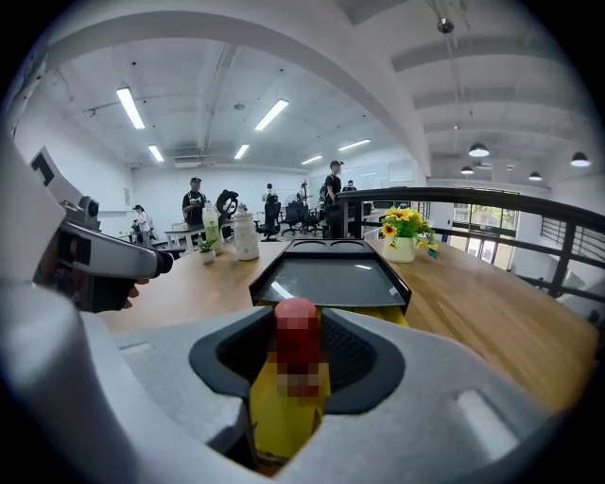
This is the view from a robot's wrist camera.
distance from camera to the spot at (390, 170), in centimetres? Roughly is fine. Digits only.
418
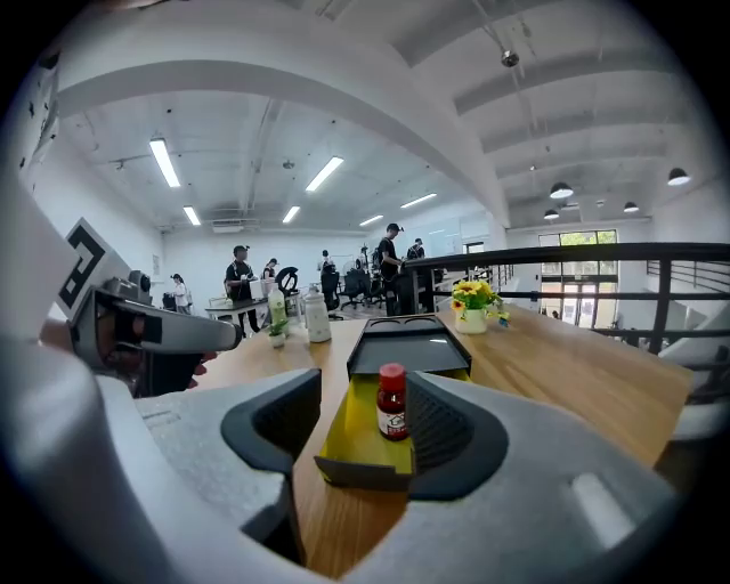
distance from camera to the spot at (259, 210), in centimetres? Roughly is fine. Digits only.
484
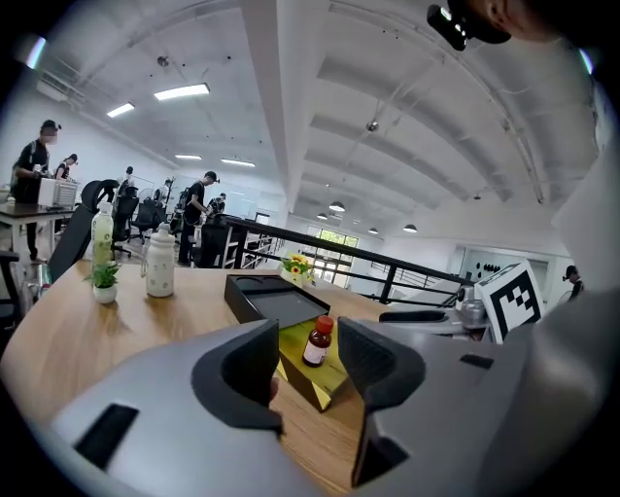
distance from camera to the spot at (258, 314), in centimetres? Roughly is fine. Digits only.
27
